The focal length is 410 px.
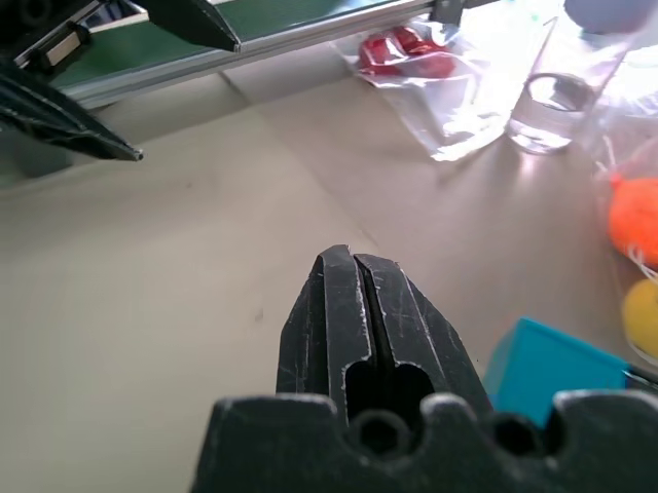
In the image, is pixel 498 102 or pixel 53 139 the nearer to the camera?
pixel 53 139

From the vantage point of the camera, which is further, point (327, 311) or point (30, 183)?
point (30, 183)

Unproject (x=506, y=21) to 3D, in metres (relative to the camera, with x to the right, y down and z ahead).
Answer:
(0.227, -0.282, 0.504)

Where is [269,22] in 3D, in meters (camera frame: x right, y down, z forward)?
(-0.053, -0.216, 0.390)

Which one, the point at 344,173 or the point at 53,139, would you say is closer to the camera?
the point at 53,139

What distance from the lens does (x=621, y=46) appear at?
292mm

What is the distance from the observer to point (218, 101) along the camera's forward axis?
430mm

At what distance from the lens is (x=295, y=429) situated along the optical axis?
54 mm

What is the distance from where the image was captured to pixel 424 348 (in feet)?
0.219

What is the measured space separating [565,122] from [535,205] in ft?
0.278

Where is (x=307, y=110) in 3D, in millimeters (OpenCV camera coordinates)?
(-17, -140, 419)

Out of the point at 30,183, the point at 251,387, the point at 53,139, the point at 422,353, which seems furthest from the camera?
the point at 30,183

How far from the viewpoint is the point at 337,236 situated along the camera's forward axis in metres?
0.315

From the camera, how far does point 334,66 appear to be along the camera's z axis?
1.540 ft

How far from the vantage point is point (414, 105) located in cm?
42.1

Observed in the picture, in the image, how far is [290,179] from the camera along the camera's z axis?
35.6 centimetres

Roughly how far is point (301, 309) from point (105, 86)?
13.66 inches

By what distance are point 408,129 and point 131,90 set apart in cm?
25.7

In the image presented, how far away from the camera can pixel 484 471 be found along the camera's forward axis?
0.050 m

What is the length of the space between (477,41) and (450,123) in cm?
14.4

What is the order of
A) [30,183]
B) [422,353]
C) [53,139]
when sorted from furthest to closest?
[30,183] → [53,139] → [422,353]

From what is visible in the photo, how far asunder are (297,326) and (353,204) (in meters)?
0.270

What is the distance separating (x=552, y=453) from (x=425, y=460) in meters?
0.018
